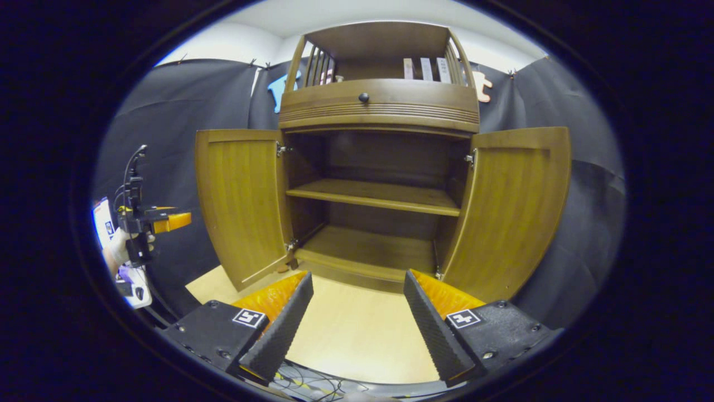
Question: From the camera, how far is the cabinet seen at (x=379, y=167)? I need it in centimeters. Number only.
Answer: 78.1

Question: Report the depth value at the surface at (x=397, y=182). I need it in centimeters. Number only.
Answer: 77.7

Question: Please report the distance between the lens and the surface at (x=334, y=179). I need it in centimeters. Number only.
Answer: 79.3

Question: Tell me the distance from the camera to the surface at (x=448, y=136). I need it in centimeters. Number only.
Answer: 38.7

